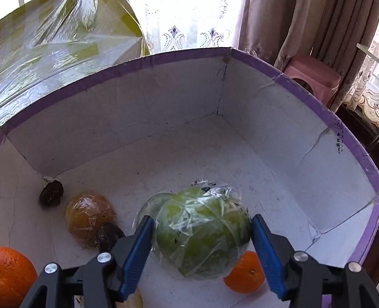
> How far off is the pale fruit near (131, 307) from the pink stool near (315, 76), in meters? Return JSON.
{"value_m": 1.023}
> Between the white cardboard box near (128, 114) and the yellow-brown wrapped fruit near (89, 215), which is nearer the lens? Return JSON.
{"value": "yellow-brown wrapped fruit"}
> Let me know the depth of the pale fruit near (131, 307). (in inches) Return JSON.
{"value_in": 4.6}
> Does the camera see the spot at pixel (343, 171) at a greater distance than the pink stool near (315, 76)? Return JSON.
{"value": false}
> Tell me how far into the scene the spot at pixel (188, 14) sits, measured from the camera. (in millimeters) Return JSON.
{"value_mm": 776}
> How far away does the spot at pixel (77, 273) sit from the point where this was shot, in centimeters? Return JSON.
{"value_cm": 6.5}
